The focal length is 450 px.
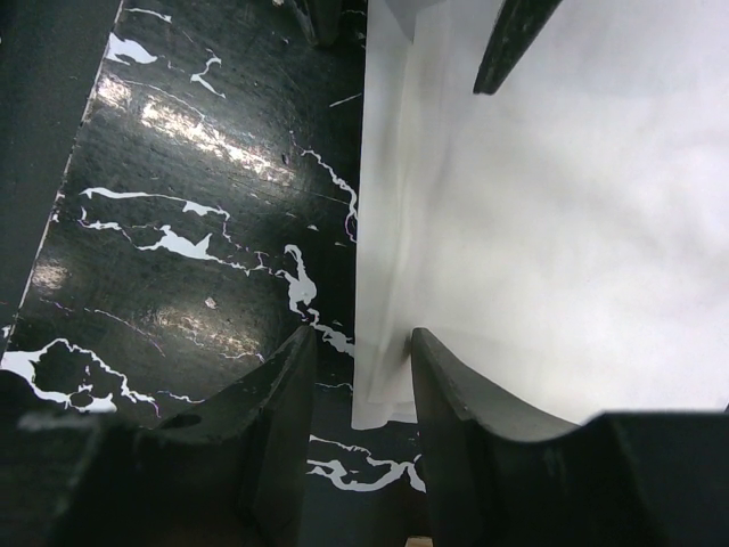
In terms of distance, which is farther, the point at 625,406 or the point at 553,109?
the point at 625,406

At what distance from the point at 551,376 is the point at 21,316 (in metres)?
0.183

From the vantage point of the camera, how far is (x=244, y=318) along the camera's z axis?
0.488ft

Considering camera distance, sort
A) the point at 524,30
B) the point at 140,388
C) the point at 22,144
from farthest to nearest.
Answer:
the point at 140,388
the point at 22,144
the point at 524,30

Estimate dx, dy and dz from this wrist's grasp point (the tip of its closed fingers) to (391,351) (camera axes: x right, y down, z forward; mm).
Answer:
(10, 6, 7)

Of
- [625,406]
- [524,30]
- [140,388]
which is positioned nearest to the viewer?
[524,30]

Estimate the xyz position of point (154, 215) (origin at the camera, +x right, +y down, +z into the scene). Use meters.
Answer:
(-0.066, -0.019, 0.137)

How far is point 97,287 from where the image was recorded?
0.141 m

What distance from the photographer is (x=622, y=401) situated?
0.171m

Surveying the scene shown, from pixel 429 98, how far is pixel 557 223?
6.0 centimetres

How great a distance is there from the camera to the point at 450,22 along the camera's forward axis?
0.430ft

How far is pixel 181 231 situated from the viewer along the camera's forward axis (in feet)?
0.457

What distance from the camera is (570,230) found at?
15.2 cm

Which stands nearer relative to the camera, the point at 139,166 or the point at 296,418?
the point at 296,418

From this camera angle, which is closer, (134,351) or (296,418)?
(296,418)

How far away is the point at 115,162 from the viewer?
0.434ft

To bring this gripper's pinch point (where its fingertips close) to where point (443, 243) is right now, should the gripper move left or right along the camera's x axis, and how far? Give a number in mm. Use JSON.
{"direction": "right", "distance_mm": 27}

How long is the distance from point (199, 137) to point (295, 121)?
0.029 m

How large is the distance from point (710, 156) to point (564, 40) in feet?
0.212

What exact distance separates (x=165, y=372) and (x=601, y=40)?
177 mm

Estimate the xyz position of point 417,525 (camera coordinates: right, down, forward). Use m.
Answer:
(0.020, 0.100, 0.178)

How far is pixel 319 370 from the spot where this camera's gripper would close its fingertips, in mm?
22

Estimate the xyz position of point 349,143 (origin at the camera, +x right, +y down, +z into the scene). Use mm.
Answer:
(-6, -42, 138)

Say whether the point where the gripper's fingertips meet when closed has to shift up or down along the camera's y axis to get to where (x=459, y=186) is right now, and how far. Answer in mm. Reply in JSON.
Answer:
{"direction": "up", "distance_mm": 49}

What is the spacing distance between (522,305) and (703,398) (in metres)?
0.089

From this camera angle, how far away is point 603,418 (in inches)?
1.32

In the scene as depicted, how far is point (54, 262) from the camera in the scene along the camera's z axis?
0.453 feet
